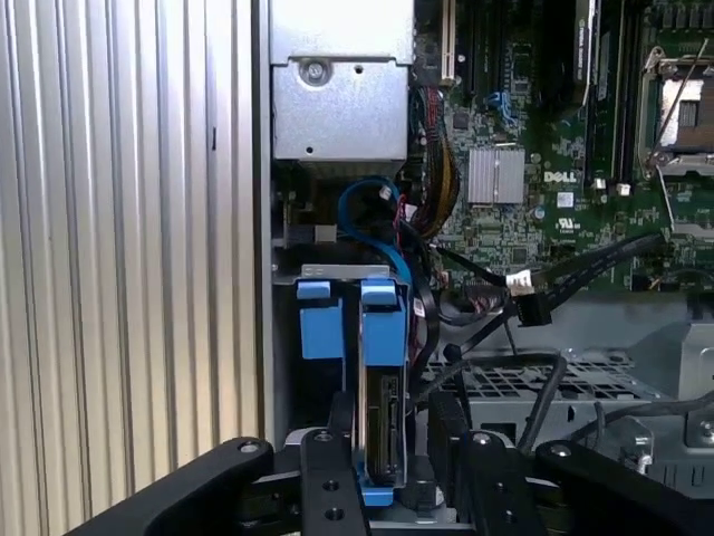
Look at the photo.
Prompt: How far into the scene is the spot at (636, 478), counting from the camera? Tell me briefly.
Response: Close to 3.7 inches.

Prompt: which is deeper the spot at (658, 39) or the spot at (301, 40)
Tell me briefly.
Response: the spot at (658, 39)

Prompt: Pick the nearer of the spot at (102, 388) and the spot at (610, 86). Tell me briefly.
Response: The spot at (610, 86) is in front.

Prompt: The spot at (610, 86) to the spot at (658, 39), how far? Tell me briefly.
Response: I'd say 2.7 inches.

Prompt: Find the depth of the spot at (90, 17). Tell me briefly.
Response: 13.8 inches.

